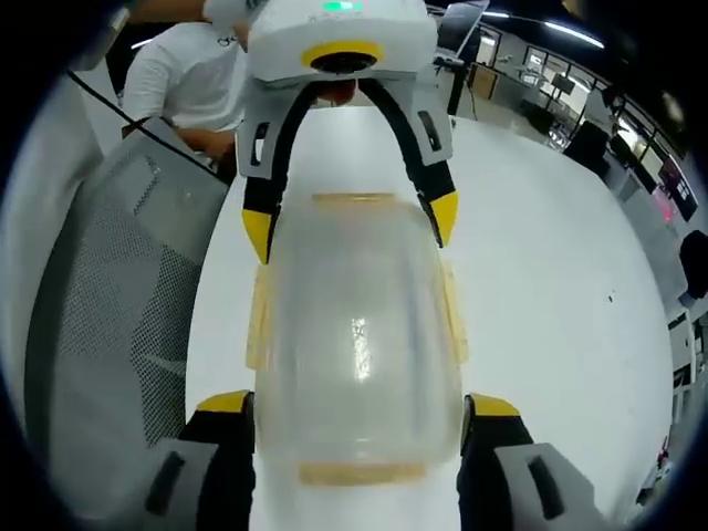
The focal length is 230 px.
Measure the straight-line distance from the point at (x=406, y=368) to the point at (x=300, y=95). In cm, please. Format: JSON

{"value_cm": 18.9}

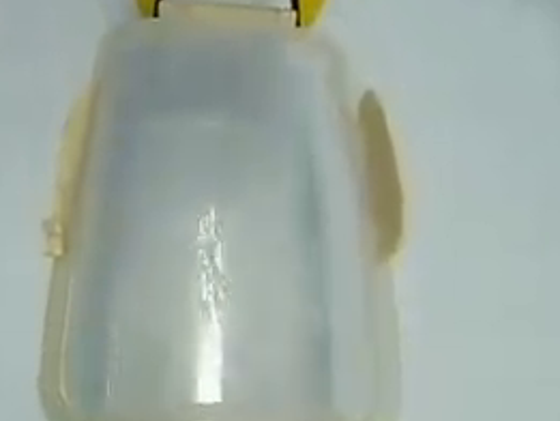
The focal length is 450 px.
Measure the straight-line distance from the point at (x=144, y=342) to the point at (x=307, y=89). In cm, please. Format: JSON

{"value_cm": 16.0}

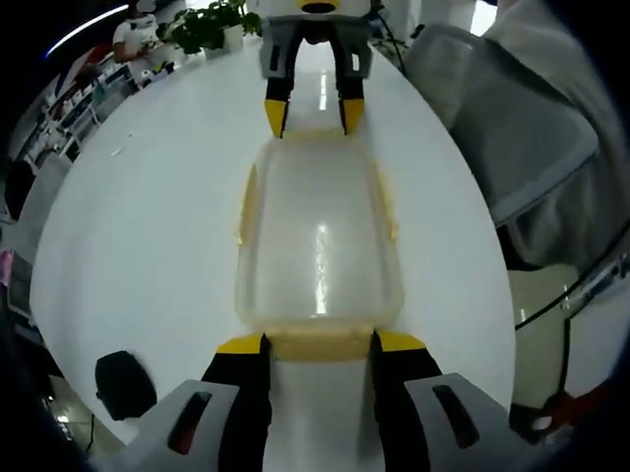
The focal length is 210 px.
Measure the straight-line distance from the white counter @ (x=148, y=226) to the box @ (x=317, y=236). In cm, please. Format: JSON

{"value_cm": 18.1}

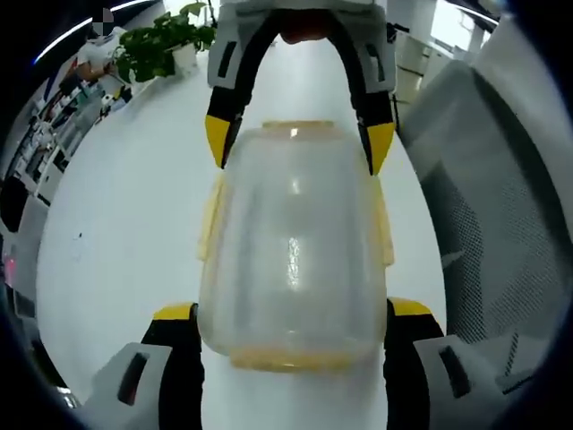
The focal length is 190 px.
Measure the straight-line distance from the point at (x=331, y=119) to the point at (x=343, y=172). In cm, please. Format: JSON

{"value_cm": 12.9}

